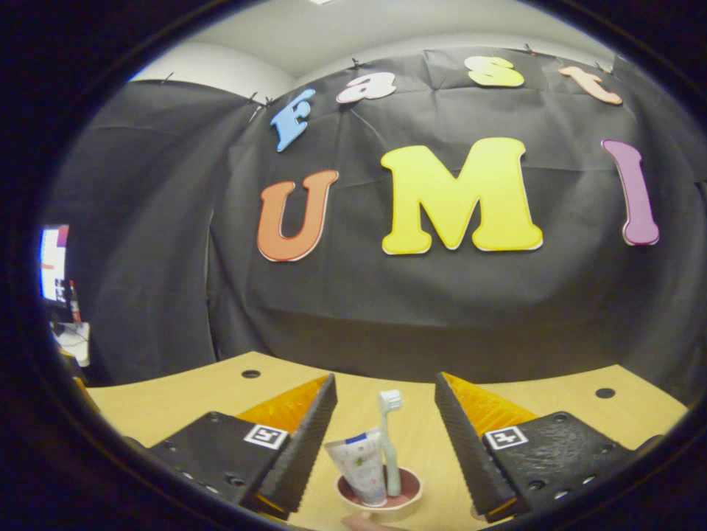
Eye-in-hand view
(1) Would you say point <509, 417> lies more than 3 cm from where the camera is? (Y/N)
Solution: Y
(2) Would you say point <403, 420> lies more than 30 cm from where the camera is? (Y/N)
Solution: Y
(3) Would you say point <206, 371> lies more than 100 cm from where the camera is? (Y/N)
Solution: N
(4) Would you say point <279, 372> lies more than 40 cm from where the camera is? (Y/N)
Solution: Y
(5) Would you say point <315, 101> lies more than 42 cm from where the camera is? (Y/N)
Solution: Y
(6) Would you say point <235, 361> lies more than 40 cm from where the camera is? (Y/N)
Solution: Y
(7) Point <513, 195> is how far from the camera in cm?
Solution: 41.0
